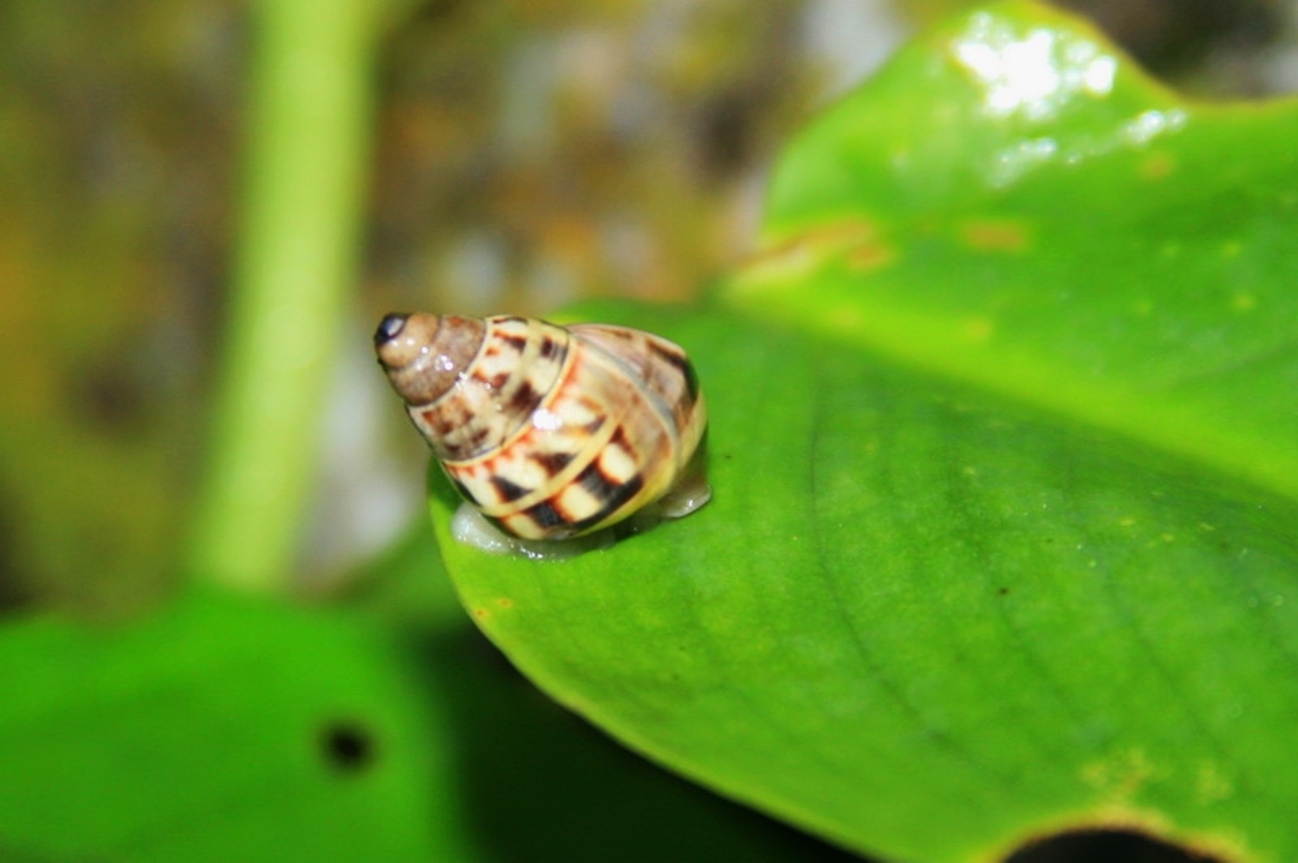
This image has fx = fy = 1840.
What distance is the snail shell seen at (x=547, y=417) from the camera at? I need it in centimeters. Roughly 11 cm from the viewpoint.
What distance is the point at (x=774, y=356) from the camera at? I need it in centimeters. Roughly 11 cm from the viewpoint.
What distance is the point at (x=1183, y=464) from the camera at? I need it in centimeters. Roughly 10 cm from the viewpoint.
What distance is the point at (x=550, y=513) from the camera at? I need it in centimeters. Roughly 10 cm from the viewpoint.
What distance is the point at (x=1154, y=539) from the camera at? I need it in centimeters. Roughly 9 cm from the viewpoint.
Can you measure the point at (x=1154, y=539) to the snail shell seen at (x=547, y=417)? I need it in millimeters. Straight line: 35 mm.
